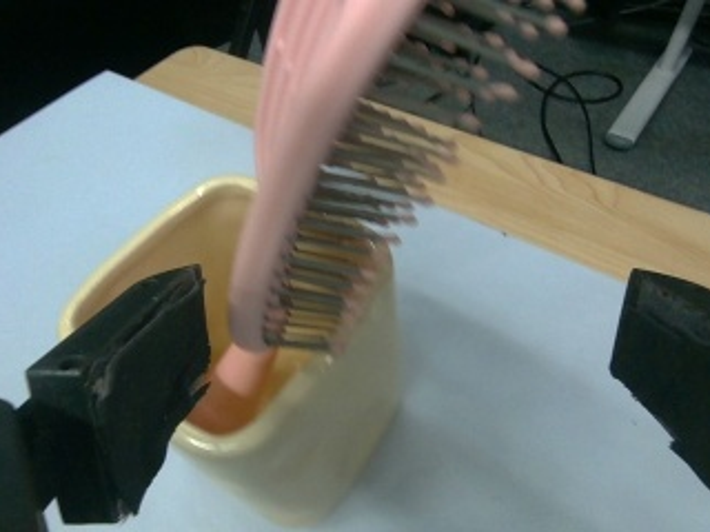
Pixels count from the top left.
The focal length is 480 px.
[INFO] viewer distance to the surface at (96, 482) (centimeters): 6.4
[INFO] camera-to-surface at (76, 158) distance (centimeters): 37.4
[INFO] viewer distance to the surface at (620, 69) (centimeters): 140.0
